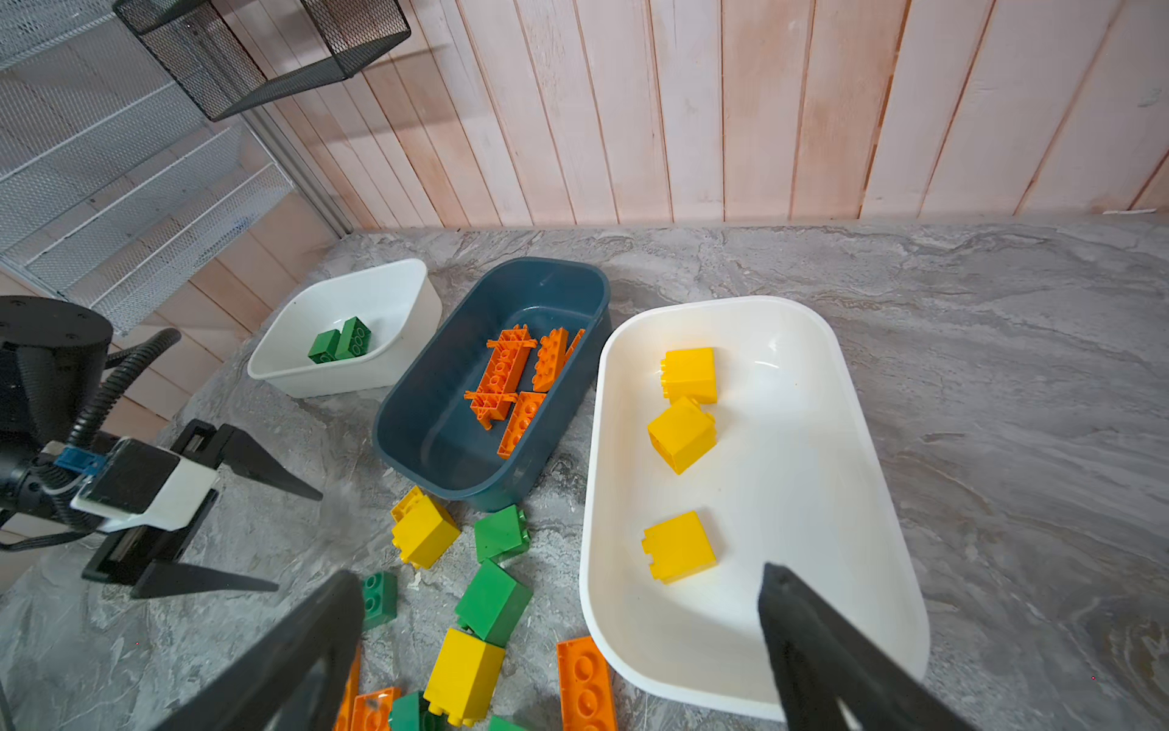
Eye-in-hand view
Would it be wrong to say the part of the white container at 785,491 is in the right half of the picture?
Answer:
No.
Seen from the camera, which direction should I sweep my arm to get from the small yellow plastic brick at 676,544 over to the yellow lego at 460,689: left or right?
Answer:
Left.
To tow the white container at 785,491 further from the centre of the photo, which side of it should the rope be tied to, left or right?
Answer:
Right.
